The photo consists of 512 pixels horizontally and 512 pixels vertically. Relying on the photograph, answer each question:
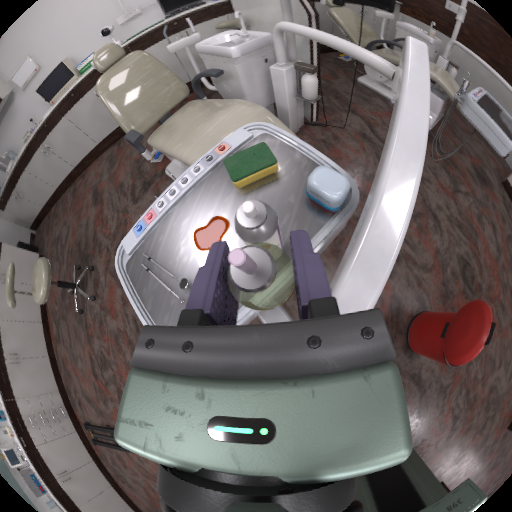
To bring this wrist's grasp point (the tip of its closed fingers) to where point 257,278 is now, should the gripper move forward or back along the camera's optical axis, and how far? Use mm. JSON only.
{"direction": "back", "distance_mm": 48}

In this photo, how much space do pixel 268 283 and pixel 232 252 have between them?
1.02 inches

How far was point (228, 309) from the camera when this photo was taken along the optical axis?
4.24 inches

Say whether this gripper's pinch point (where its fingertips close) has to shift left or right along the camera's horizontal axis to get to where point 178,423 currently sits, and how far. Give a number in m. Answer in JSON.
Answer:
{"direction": "left", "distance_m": 0.028}

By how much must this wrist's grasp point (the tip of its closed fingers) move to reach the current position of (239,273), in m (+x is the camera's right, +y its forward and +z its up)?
(-0.012, -0.046, -0.006)

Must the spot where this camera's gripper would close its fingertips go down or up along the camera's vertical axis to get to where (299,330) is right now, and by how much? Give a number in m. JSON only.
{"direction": "down", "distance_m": 0.022}

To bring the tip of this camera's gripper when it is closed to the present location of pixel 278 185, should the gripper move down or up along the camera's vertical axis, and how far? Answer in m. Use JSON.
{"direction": "up", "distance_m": 0.137}

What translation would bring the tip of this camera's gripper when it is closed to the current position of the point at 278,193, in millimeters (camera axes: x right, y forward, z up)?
(38, 237, 119)

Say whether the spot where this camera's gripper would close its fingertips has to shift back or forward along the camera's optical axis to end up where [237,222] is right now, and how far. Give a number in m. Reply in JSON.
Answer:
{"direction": "forward", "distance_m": 0.087}

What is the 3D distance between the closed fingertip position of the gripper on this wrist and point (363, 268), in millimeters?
145

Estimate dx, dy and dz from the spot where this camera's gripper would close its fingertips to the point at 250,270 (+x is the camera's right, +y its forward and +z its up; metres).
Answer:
(-0.007, -0.055, -0.004)

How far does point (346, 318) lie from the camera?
61mm

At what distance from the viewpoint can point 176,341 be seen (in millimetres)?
66

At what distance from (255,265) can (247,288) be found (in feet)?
0.036

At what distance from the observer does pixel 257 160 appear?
1.168ft

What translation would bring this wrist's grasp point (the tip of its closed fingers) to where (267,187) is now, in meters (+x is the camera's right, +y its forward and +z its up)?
(0.018, 0.244, 0.134)

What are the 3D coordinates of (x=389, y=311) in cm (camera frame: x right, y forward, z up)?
(71.0, 88.9, -29.5)

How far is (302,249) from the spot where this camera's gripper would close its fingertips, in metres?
0.036

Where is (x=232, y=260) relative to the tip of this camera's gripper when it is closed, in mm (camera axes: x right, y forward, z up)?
(-12, -67, 0)
